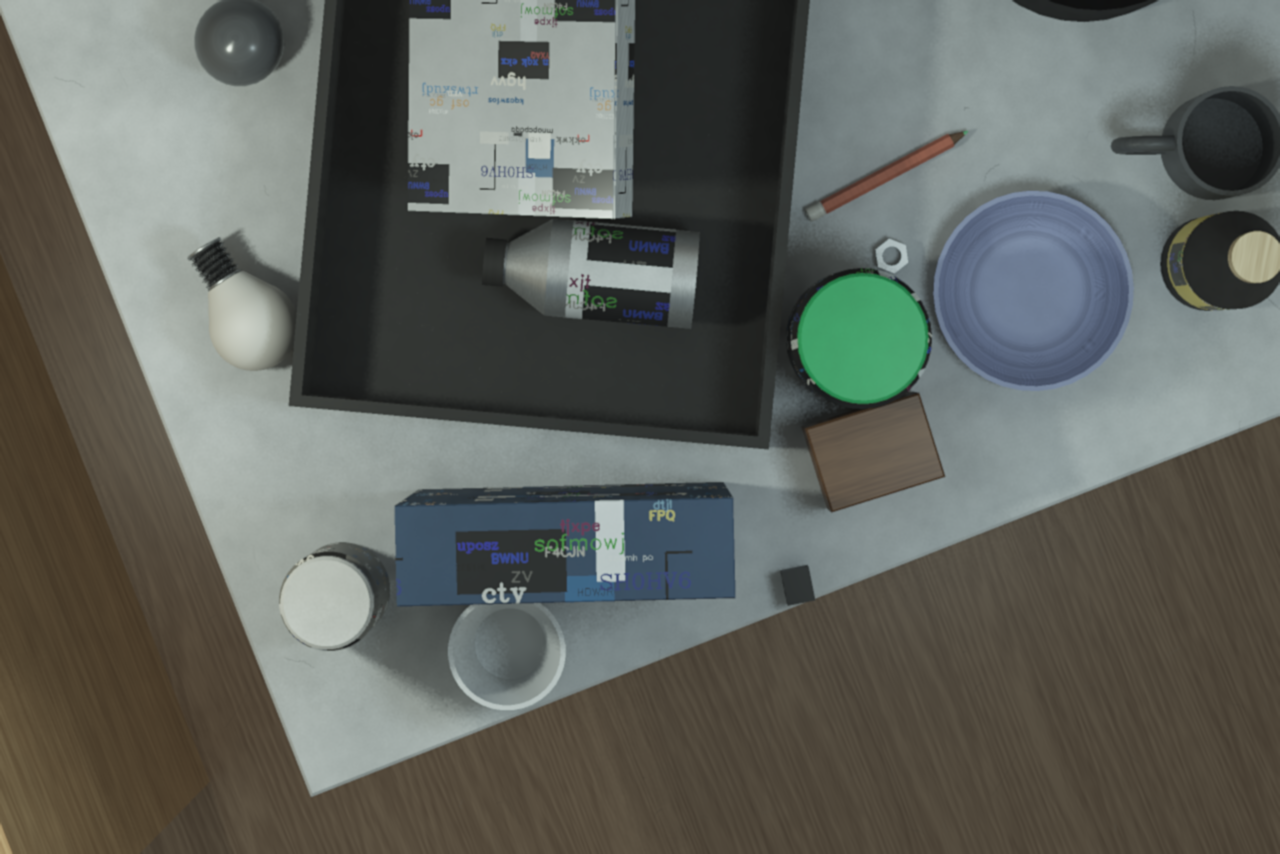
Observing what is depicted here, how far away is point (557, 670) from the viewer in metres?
2.779

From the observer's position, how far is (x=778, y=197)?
2.806 meters

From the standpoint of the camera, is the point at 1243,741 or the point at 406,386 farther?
the point at 1243,741

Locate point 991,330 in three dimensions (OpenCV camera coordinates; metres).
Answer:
(0.224, -0.061, 2.846)

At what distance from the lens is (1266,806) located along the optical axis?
3621 millimetres

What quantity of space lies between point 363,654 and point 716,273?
1.088ft

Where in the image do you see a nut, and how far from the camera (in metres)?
(902, 253), 2.840 metres

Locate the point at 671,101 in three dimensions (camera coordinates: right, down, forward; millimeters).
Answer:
(20, -207, 2845)

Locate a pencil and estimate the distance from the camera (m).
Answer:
[883,175], 2.840 m

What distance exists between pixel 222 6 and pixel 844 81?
39.7 cm

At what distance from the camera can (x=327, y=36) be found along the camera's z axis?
2.772 metres

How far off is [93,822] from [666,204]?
56.7 cm

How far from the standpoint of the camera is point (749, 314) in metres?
2.848

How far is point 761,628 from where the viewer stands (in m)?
3.618

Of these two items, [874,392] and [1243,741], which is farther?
[1243,741]

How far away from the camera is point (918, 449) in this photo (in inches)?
109.60

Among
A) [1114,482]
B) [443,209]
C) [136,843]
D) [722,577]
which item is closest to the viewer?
[722,577]

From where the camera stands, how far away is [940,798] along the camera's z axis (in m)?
3.621

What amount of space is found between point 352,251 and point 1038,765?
100.2 centimetres
